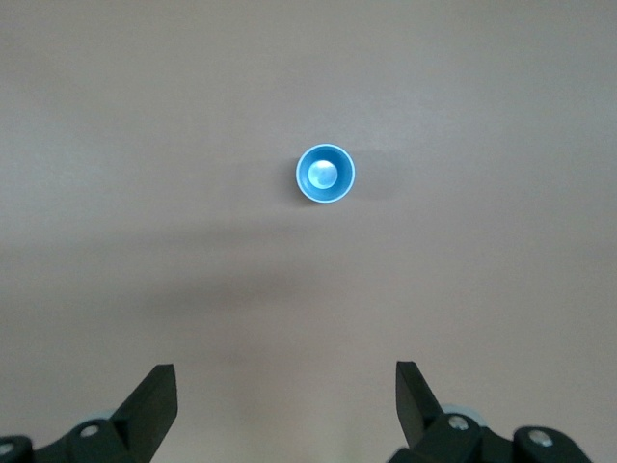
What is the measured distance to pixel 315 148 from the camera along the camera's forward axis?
531 millimetres

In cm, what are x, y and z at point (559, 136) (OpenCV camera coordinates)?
(40.0, -15.5, 59.4)

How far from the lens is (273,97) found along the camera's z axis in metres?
0.59

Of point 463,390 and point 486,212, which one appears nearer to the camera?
point 486,212

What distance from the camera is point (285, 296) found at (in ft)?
2.08

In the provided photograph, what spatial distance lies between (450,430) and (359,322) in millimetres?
551

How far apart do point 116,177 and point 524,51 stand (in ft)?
2.24

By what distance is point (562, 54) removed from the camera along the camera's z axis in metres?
0.58

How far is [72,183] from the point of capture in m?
0.61

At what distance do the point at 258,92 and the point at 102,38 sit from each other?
258 millimetres

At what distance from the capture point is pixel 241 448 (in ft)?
2.22

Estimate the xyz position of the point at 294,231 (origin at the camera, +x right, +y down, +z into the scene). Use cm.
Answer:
(-2.7, -0.2, 62.0)

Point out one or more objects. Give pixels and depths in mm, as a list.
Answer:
- cup (325, 174): 599 mm

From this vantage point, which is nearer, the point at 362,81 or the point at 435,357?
the point at 362,81

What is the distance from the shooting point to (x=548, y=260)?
24.50 inches

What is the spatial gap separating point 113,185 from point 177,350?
0.30 metres

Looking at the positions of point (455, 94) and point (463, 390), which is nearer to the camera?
point (455, 94)

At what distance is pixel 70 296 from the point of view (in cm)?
63.7
